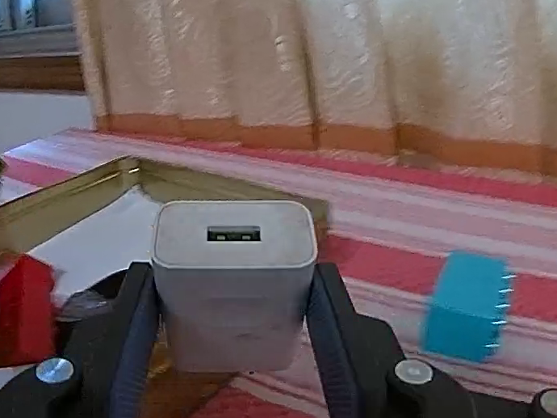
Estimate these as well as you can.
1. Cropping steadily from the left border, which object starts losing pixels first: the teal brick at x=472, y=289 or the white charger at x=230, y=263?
the white charger
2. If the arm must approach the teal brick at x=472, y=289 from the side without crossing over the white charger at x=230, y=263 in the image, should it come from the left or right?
right
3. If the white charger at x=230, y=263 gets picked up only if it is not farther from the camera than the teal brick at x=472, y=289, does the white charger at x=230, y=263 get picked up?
yes
